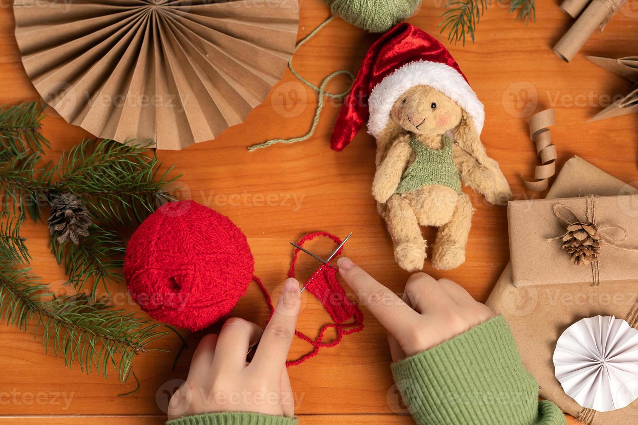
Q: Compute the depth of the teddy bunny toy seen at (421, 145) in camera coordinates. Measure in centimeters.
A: It's about 59.0 cm away.
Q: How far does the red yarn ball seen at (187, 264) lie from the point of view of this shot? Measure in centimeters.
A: I'd say 50.8 cm.
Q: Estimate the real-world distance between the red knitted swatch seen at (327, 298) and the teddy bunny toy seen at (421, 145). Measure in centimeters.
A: Approximately 18.0 cm.
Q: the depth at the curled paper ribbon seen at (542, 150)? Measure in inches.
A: 24.7 in.
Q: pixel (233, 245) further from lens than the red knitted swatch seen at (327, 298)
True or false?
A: False
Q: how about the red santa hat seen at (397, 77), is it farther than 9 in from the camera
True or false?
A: True
